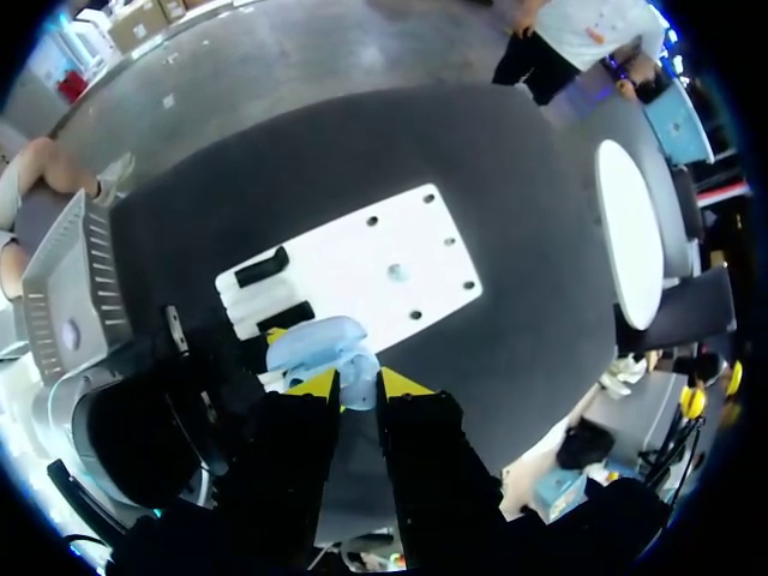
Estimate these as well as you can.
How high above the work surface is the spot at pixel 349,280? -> The spot at pixel 349,280 is 0 mm above the work surface.
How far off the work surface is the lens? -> The lens's height over the work surface is 287 mm.
